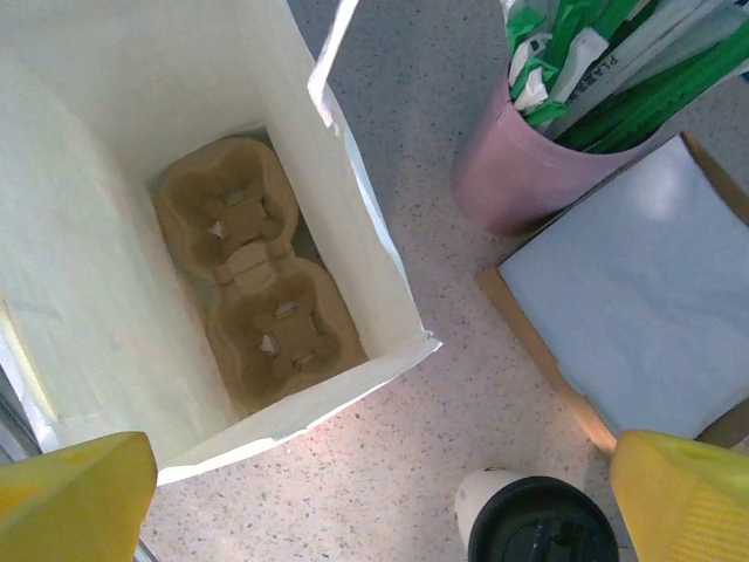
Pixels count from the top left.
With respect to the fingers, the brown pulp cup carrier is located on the left.
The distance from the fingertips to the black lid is 8.3 inches.
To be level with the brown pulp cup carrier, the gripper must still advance 10.2 inches.
